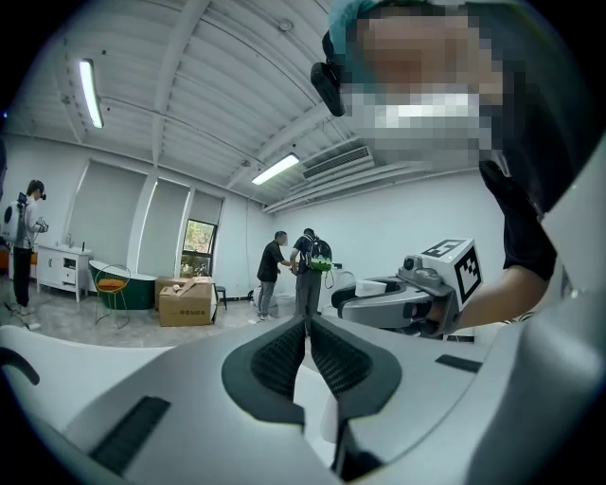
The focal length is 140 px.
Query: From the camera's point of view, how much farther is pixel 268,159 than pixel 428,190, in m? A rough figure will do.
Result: 0.6 m.
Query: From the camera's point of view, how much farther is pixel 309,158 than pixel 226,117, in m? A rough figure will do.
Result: 0.7 m.
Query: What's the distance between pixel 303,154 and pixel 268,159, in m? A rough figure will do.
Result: 0.7 m.
